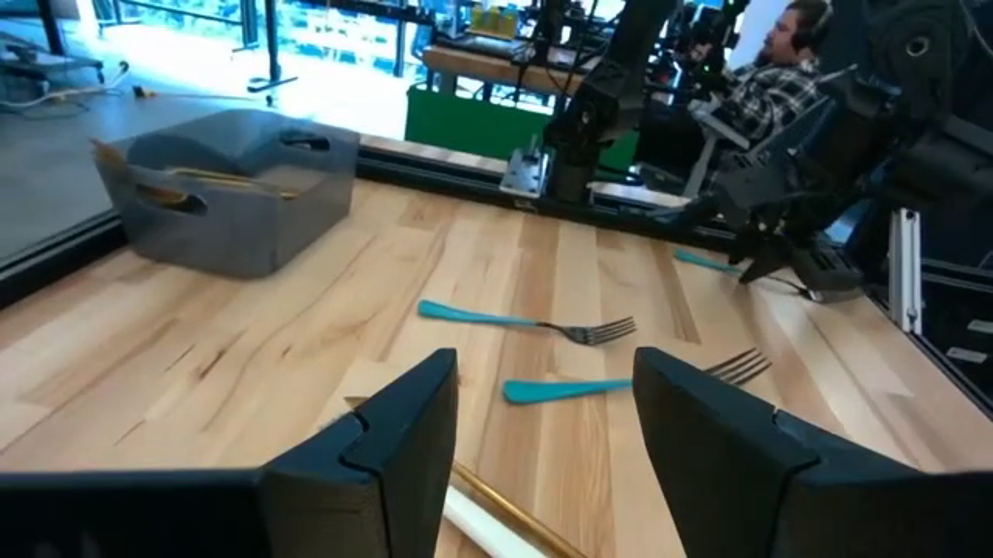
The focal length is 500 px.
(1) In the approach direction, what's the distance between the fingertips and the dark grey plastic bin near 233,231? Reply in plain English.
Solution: Along where the gripper points, the separation between its tips and the dark grey plastic bin near 233,231 is 27.1 centimetres.
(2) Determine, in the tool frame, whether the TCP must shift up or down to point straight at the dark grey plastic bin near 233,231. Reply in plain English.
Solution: In the tool frame, pointing straight at the dark grey plastic bin near 233,231 requires the gripper to move down.
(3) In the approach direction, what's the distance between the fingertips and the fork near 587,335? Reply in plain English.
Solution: Along where the gripper points, the separation between its tips and the fork near 587,335 is 27.4 centimetres.
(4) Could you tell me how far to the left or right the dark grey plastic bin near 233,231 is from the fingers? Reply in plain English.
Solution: In the left-right direction, the dark grey plastic bin near 233,231 is displaced from the claw by 21.4 centimetres to the left.
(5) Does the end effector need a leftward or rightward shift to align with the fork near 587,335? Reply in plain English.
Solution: To grasp the fork near 587,335, the jaws have to slide right.
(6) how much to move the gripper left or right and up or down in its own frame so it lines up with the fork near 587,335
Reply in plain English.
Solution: Aligning the claw with the fork near 587,335 in the end effector's frame takes 5.8 centimetres to the right and 12.4 centimetres down.
